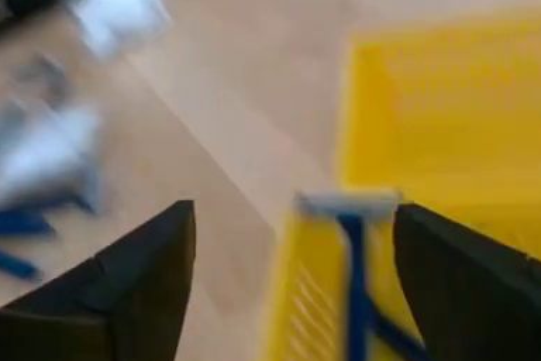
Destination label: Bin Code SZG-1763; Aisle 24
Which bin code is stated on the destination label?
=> The stated bin code is SZG-1763.
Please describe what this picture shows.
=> A blurred view shows a black gripper around a blue-handled object with a pale head, beside a yellow perforated basket on a light wooden surface, with blurred silver, white and blue items to the left.
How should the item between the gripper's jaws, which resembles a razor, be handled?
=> It should be held by its handle, keeping clear of the head in case it has a sharp edge.
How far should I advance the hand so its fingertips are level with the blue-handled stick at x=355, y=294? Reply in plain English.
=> The blue-handled stick at x=355, y=294: 4.8 centimetres.
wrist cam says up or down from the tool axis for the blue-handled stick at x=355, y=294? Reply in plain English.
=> Down, in the image.
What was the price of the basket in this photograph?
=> The photograph does not reveal its price.
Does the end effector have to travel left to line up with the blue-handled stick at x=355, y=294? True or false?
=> false
